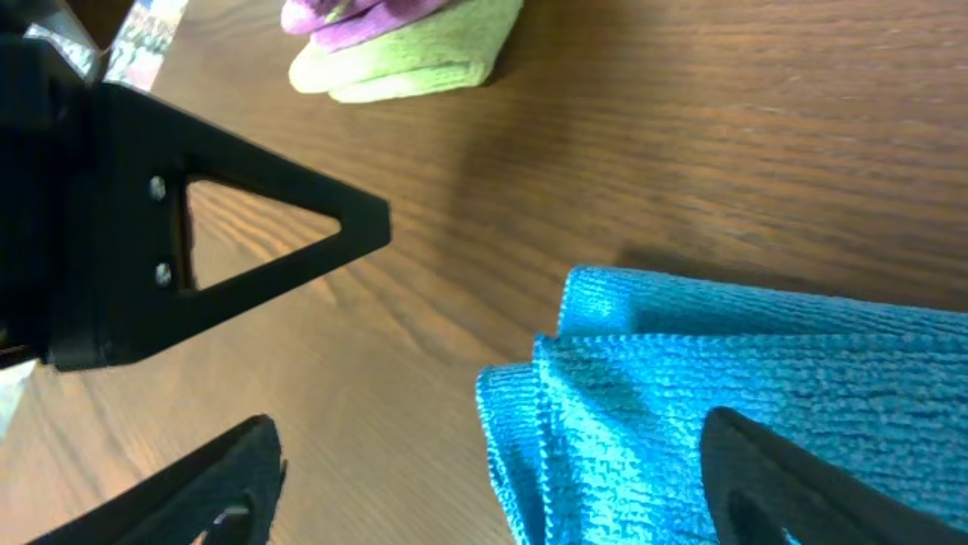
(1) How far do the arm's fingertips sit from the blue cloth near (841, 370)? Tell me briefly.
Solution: Roughly 0.091 metres.
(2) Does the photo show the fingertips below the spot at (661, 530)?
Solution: No.
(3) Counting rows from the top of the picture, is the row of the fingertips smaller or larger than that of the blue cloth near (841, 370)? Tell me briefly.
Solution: The row number is larger for the fingertips.
